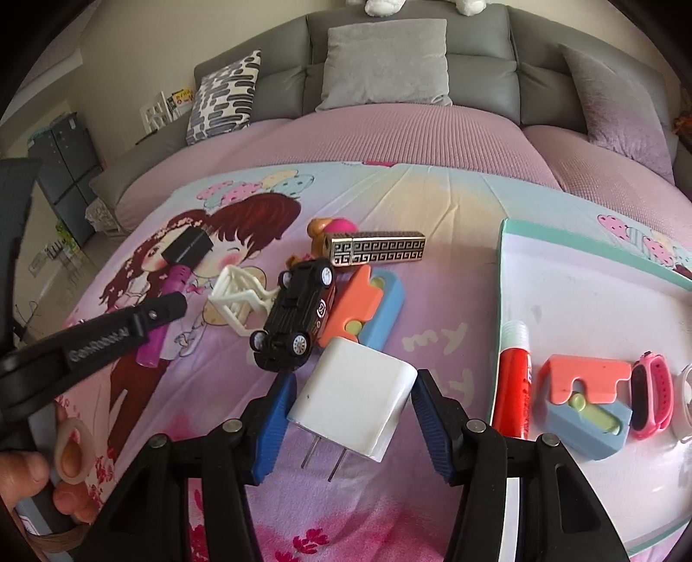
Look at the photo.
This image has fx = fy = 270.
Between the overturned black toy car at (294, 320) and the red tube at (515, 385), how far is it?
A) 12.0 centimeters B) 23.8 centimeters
A)
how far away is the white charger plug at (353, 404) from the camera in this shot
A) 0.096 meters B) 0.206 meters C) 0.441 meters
A)
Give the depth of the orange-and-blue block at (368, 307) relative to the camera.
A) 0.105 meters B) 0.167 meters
B)
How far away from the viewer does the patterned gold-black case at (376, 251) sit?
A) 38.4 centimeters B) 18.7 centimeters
B)
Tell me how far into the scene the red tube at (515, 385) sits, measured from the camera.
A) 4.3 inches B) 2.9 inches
A)
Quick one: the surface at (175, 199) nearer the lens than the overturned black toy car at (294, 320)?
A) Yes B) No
B)
